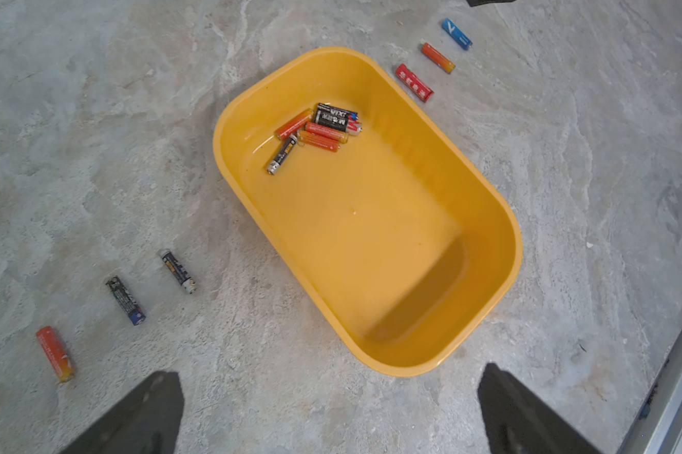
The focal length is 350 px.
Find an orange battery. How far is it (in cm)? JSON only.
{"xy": [46, 335], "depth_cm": 26.3}
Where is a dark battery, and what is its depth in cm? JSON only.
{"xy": [118, 291], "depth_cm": 27.9}
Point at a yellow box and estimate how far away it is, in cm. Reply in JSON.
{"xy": [393, 231], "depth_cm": 32.0}
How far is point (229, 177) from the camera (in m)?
0.261
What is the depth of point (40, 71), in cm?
34.5
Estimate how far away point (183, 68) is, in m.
0.359
